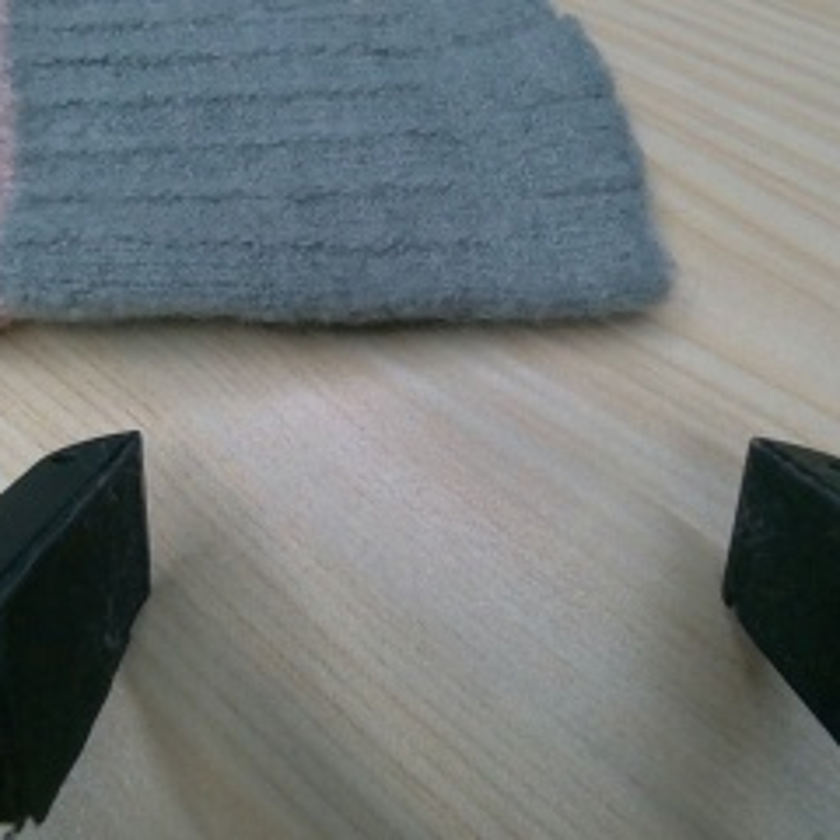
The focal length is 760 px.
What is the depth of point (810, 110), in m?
0.150
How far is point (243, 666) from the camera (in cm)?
9.8
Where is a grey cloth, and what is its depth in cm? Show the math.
Pixel: (341, 162)
Opposite edges: (19, 161), (638, 161)
Size in pixels = 638 - 19 = 619 px
Actual size ≈ 11.6 cm
Depth = focal length × actual size / size in pixels = 760 × 11.6 / 619 = 14.2 cm
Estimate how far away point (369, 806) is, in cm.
9.0
